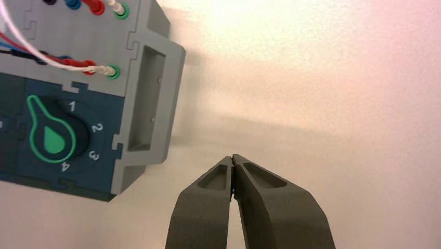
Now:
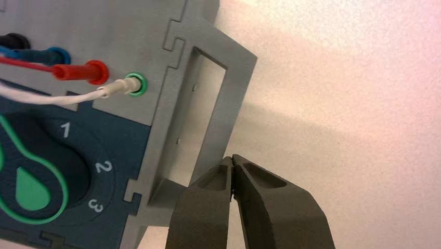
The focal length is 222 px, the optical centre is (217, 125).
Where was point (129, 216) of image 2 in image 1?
[116, 160]
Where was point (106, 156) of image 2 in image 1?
[98, 120]
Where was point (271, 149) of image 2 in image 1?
[225, 121]
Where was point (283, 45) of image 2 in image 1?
[221, 44]
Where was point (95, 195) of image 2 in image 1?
[93, 148]
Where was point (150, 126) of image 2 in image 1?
[123, 97]
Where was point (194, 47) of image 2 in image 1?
[145, 46]
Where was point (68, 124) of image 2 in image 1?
[73, 102]
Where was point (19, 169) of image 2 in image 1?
[46, 127]
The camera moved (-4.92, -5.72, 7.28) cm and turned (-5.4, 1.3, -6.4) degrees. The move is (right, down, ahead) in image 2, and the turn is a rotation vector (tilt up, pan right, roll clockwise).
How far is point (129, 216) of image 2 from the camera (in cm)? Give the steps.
Same point in image 1: (116, 160)
Lens distortion: small
Without the rotation = (116, 160) rotated by (5.4, -1.3, 6.4) degrees = (109, 127)
Disparity in y = 127 - 216 = -89 px
Pixels from centre = 127 - 125 = 2 px
Depth = (focal length * move down - pixels from centre * move ahead) / disparity = (222 * (-5.72) - 2 * 7.28) / (-89) = (-1269.84 - 14.56) / (-89) = -1284.4 / (-89) = 14.4 cm
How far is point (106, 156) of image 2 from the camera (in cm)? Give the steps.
Same point in image 1: (98, 120)
Lens distortion: small
Without the rotation = (98, 120) rotated by (5.4, -1.3, 6.4) degrees = (93, 85)
Disparity in y = 85 - 156 = -71 px
Pixels from centre = 85 - 125 = -40 px
Depth = (focal length * move down - pixels from centre * move ahead) / disparity = (222 * (-5.72) - (-40) * 7.28) / (-71) = (-1269.84 - (-291.2)) / (-71) = -978.64 / (-71) = 13.8 cm
